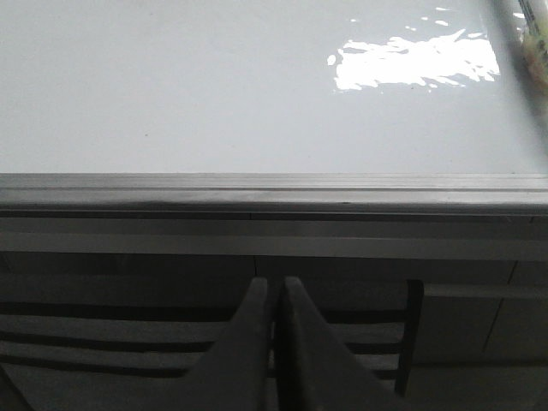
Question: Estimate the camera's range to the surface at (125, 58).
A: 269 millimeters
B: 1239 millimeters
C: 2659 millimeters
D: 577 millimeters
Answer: A

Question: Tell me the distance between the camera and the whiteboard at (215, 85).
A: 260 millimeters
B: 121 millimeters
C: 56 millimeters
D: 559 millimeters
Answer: A

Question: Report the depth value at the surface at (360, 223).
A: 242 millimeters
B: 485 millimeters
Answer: A

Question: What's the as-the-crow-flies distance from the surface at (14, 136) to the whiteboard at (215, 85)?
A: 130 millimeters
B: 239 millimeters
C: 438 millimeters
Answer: A

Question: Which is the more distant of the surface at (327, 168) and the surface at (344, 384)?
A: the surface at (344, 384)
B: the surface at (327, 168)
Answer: B

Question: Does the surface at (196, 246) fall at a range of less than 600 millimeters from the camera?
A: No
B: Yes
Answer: B

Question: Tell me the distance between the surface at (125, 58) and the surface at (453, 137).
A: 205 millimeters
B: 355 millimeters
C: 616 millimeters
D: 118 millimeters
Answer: A

